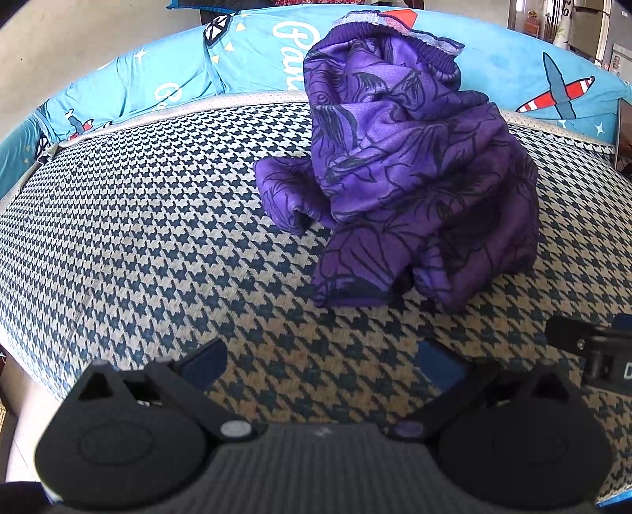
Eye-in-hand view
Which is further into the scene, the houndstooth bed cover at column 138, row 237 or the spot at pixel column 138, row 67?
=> spot at pixel column 138, row 67
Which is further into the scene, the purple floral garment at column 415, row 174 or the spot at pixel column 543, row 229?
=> spot at pixel column 543, row 229
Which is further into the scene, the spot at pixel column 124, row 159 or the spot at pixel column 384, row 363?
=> spot at pixel column 124, row 159
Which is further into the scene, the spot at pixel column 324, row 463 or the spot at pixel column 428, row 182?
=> spot at pixel column 428, row 182
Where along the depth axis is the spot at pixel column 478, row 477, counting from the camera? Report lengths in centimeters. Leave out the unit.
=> 4.0
